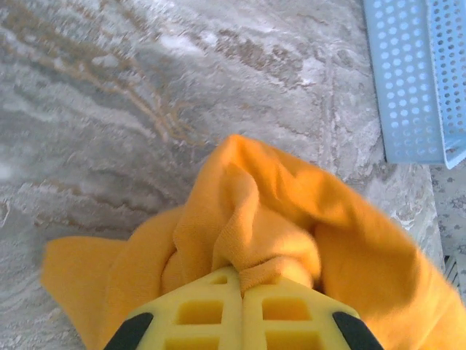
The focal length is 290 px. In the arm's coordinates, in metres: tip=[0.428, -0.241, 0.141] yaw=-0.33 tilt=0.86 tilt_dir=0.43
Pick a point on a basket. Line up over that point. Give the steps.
Basket: pixel (416, 36)
Spot straight below the gripper: (120, 243)
Error right in the picture ≈ 0.355 m
Error up in the picture ≈ 0.251 m
Picture right, in the arm's axes = (cos(yaw), sin(yaw)) = (cos(-0.33), sin(-0.33)) = (0.946, -0.324)
Picture up, in the arm's axes = (-sin(yaw), cos(yaw)) = (0.324, 0.946)
Move = error right × picture right + error up × picture up = 0.355 × (0.946, -0.324) + 0.251 × (0.324, 0.946) = (0.417, 0.122) m
Target = tip + move = (0.428, -0.241) + (0.417, 0.122) = (0.845, -0.119) m
Length of the move = √(0.417² + 0.122²) = 0.434 m
Lined up before the move (within 0.02 m)? 0.434 ≥ 0.02, so no
